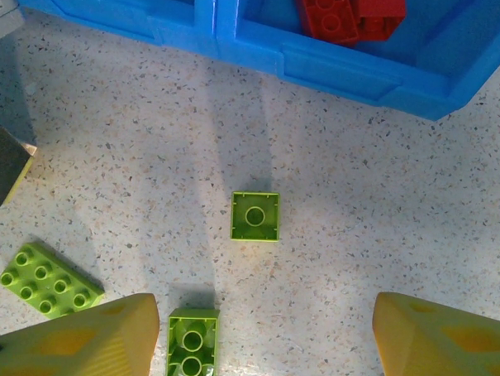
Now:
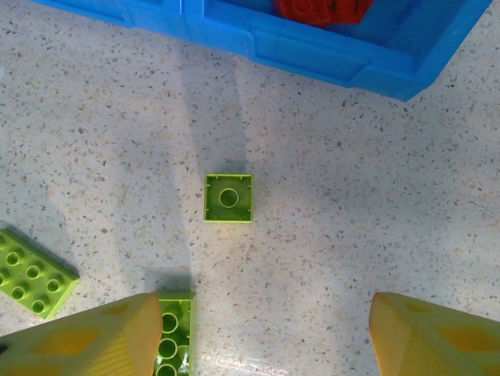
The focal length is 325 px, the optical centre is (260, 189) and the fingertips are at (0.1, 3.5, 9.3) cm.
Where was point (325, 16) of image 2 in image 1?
[353, 34]
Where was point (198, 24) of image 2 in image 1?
[229, 44]
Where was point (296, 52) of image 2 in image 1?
[324, 71]
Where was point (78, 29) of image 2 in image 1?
[107, 46]
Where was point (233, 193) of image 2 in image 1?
[259, 212]
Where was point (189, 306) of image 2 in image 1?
[214, 325]
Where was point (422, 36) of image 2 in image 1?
[456, 57]
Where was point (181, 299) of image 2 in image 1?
[206, 317]
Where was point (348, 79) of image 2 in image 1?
[376, 98]
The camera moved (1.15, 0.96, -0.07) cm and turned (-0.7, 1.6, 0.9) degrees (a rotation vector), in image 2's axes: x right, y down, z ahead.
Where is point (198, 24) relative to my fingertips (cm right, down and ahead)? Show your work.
Same point in image 1: (229, 44)
Lens distortion: small
Without the rotation = (229, 44) rotated by (0.7, -1.6, -0.9) degrees = (217, 39)
Parallax in x = 217 - 198 = 19 px
Pixels from centre = 217 - 260 = -43 px
Depth = (focal length * move right - pixels from centre * move ahead) / parallax = (325 * 1.15 - (-43) * (-0.07)) / 19 = (373.75 - 3.01) / 19 = 370.74 / 19 = 19.5 cm
Right of the camera = (x - centre x) * depth / focal length = (198 - 260) * 19.5 / 325 = -3.7 cm
Down from the camera = (y - centre y) * depth / focal length = (24 - 189) * 19.5 / 325 = -9.9 cm
From the fingertips = (right, down, depth) - fingertips = (-3.7, -9.9, 19.5) - (0.1, 3.5, 9.3) = (-3.8, -13.4, 10.2) cm
Between the fingers? no
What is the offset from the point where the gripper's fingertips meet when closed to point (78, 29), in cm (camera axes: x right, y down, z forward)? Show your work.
Same point in image 1: (107, 46)
Lens distortion: small
Without the rotation = (107, 46) rotated by (0.7, -1.6, -0.9) degrees = (93, 42)
Parallax in x = 93 - 78 = 15 px
Pixels from centre = 93 - 260 = -167 px
Depth = (focal length * move right - pixels from centre * move ahead) / parallax = (325 * 1.15 - (-167) * (-0.07)) / 15 = (373.75 - 11.69) / 15 = 362.06 / 15 = 24.1 cm
Right of the camera: about -13.7 cm
Down from the camera: about -12.0 cm
From the fingertips = (right, down, depth) - fingertips = (-13.7, -12.0, 24.1) - (0.1, 3.5, 9.3) = (-13.8, -15.5, 14.8) cm
Between the fingers? no
